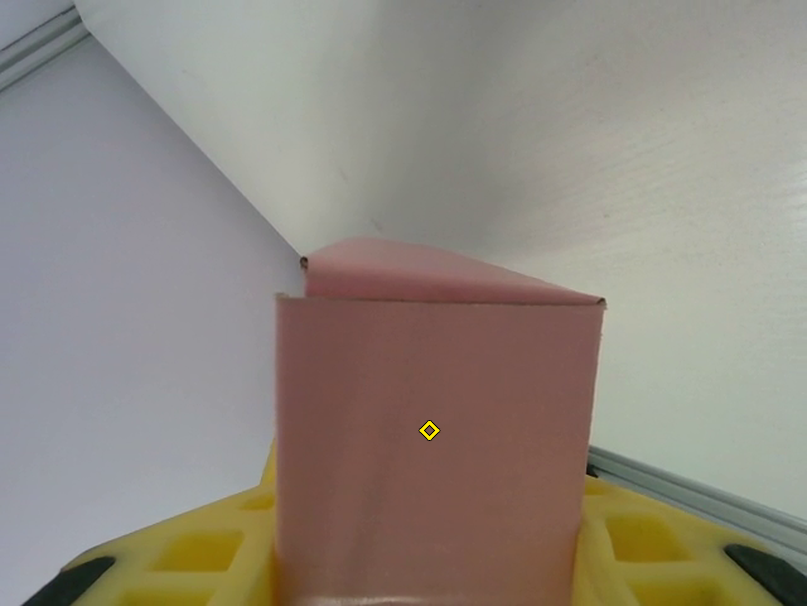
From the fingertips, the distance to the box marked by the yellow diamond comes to 0.036 m.
